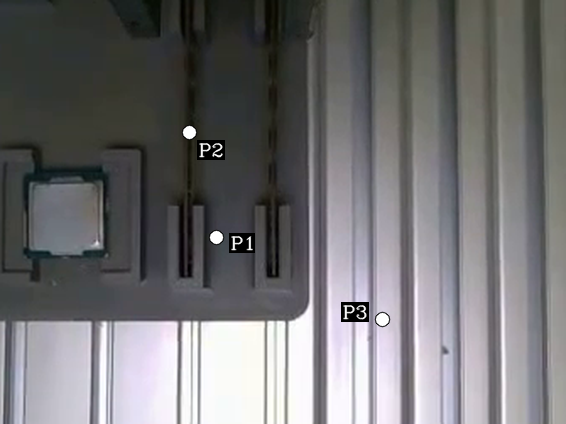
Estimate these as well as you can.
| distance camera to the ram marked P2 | 29 centimetres |
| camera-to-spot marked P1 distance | 29 centimetres |
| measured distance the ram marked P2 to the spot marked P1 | 5 centimetres |
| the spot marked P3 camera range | 30 centimetres |
